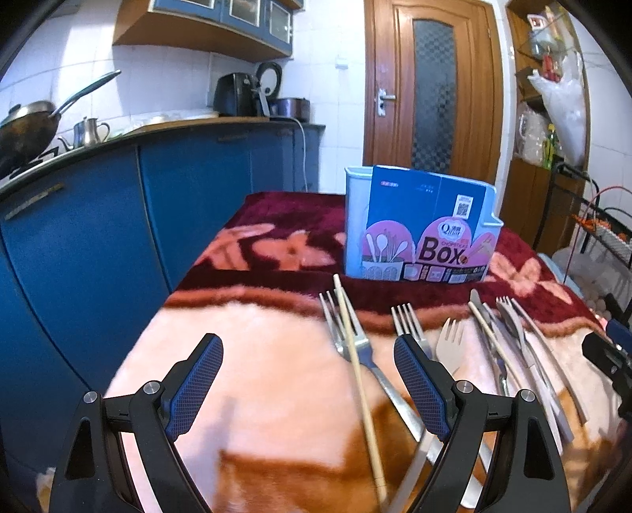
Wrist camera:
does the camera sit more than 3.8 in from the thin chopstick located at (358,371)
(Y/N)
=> Y
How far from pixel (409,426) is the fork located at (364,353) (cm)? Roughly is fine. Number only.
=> 6
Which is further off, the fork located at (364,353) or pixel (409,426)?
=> fork located at (364,353)
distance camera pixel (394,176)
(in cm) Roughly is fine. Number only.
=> 20
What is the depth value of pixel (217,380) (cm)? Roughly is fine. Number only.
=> 15
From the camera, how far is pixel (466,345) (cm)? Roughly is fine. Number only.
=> 17
